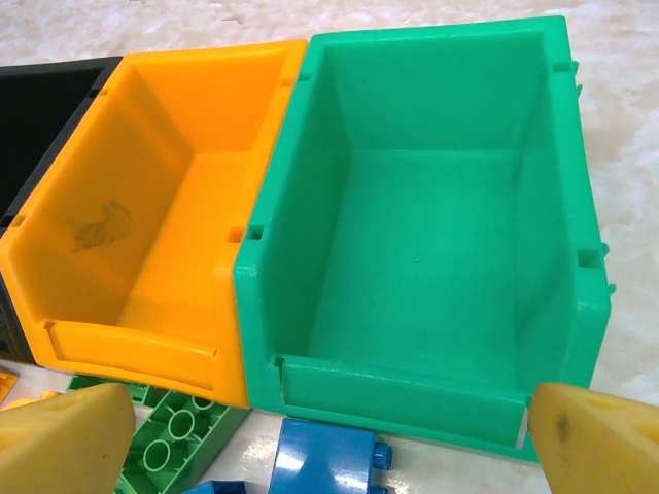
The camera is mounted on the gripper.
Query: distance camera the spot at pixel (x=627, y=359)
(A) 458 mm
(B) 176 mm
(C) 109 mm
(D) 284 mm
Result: (B)
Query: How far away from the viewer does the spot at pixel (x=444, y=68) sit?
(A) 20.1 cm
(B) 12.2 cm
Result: (A)
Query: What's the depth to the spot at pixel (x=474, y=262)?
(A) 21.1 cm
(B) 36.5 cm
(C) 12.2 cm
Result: (A)
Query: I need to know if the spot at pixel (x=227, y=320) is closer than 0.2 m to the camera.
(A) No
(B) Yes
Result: (B)
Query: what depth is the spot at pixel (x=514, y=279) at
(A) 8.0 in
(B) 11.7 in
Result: (A)
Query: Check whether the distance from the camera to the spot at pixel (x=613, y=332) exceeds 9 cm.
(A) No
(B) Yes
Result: (B)
